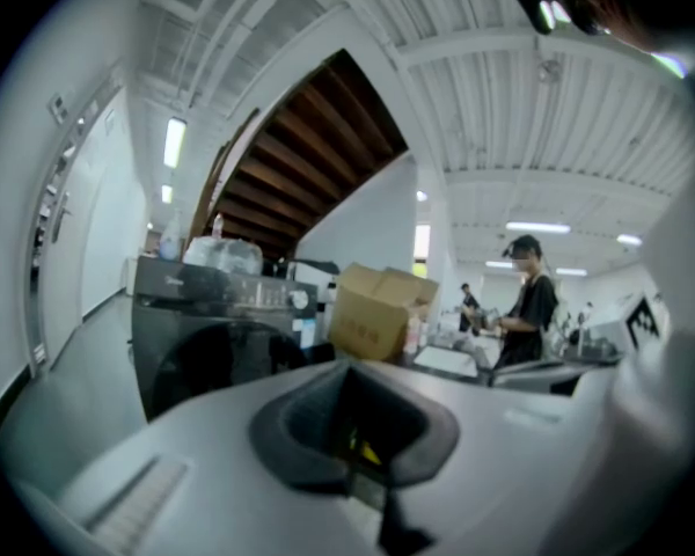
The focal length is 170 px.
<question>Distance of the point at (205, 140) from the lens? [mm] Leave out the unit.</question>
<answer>1522</answer>
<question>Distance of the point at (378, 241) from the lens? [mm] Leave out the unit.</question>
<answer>1864</answer>
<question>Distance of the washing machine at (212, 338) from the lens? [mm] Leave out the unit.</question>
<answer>390</answer>
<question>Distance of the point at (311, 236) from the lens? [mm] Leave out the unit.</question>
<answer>2453</answer>
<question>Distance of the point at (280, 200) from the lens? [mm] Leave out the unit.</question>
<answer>1864</answer>
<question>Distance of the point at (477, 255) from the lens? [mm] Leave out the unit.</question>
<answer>4709</answer>
